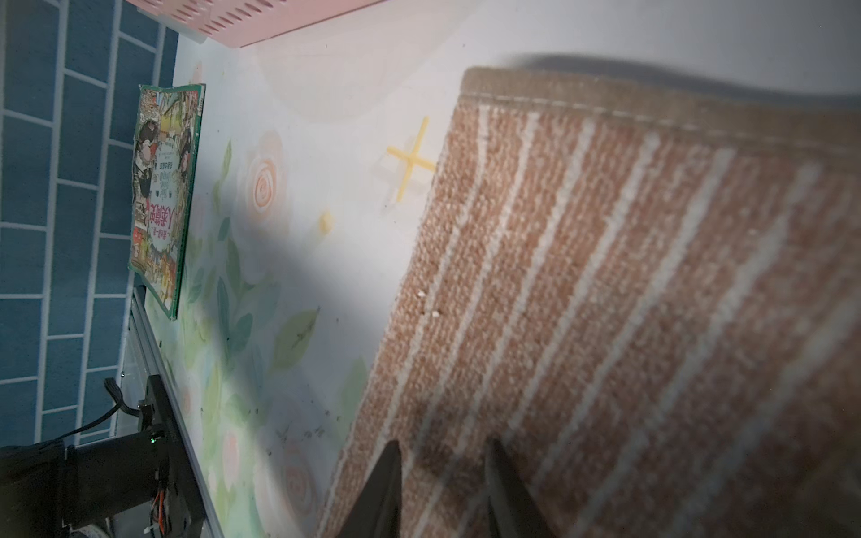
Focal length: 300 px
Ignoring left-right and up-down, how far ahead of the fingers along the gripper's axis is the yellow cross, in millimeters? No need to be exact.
Still 65 millimetres.
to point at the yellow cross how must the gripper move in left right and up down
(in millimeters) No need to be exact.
Move 8 millimetres left and 73 millimetres up.
